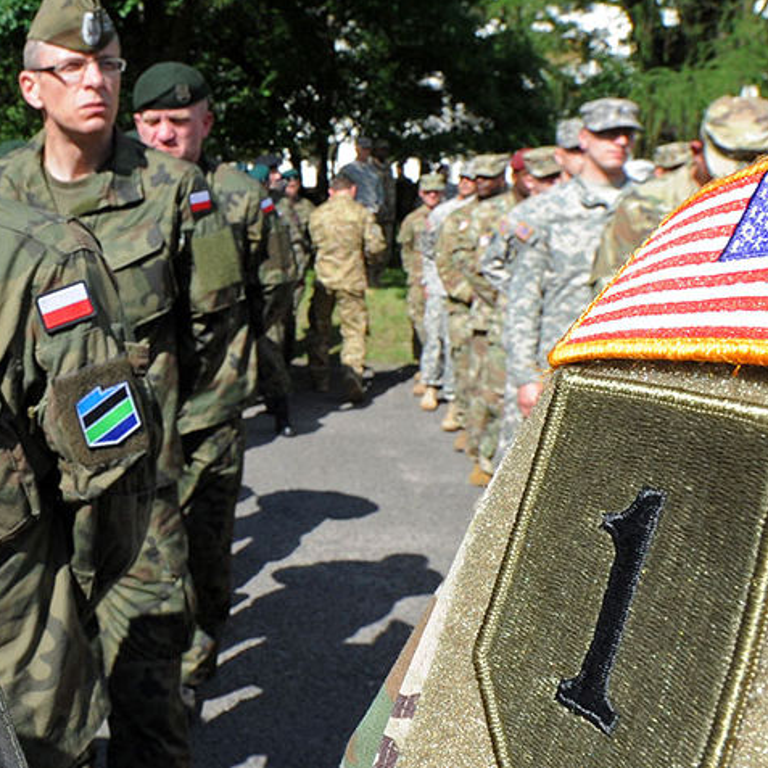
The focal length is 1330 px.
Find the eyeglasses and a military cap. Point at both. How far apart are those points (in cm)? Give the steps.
Eyeglasses: pixel (81, 68), depth ≈ 217.3 cm
Military cap: pixel (73, 18), depth ≈ 215.7 cm
Difference in the image plane ≈ 7.8 cm
Depth difference = 217.3 - 215.7 = 1.6 cm
Distance = sqrt(difference in the image plane^2 + depth difference^2) = sqrt(7.8^2 + 1.6^2) = 8.0 cm
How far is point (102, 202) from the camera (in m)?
2.258
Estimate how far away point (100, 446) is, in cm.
152.7
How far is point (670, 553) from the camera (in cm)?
86.3
